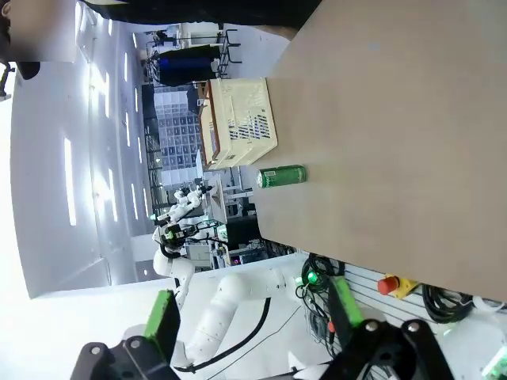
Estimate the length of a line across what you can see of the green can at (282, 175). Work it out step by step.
Physical size ≈ 13.8 cm
Opposite edges: (258, 179), (305, 172)
Size in pixels = √((305 - 258)² + (179 - 172)²) = 48 px
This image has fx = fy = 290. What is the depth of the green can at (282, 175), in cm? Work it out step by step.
Distance from the camera = focal length × physical size / size in pixels = 290 × 13.8 / 48 = 83.4 cm
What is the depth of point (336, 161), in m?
0.63
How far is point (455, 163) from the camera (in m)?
0.33
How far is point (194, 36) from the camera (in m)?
5.42
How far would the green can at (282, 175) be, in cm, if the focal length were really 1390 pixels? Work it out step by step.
Distance from the camera = focal length × physical size / size in pixels = 1390 × 13.8 / 48 = 399.6 cm
